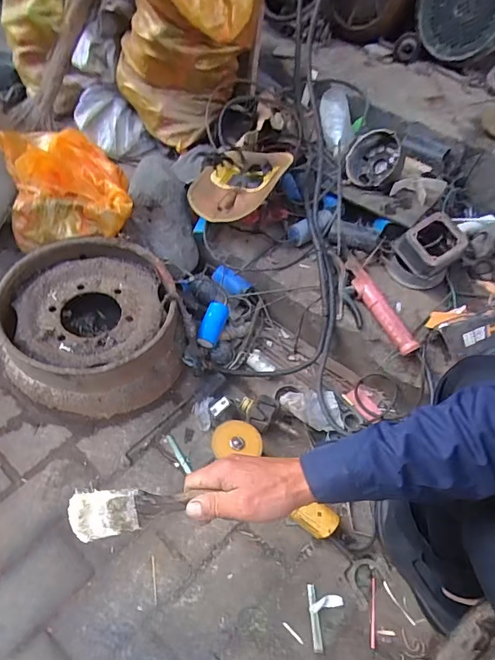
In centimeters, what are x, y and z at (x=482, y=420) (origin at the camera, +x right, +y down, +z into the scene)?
(19.6, 8.3, 37.4)

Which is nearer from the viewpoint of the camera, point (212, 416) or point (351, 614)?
point (351, 614)

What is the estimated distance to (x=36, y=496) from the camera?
0.760 m

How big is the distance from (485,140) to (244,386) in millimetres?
826

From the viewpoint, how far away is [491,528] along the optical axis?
45.3cm

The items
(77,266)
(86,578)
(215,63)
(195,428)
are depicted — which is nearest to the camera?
(86,578)

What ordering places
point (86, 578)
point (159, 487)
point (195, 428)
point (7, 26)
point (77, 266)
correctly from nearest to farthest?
point (86, 578) → point (159, 487) → point (195, 428) → point (77, 266) → point (7, 26)

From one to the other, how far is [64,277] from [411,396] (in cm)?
86.1

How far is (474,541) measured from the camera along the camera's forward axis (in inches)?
18.01

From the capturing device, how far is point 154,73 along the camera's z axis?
1201 mm

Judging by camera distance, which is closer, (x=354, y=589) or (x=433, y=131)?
(x=354, y=589)

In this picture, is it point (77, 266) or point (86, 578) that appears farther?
point (77, 266)

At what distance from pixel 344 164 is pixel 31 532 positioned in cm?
110.3

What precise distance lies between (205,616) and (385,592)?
0.338 m

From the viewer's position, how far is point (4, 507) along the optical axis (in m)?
0.742

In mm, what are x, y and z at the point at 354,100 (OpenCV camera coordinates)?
(268, -590, 1257)

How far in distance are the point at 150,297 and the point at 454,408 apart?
29.65 inches

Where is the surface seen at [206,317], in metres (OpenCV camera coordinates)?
(-0.105, -0.017, 0.980)

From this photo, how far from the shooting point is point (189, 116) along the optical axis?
1239 mm

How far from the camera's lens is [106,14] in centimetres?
124.3

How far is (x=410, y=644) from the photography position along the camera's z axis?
704 mm

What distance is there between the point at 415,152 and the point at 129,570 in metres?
1.186

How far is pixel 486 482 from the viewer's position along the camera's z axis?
1.229ft
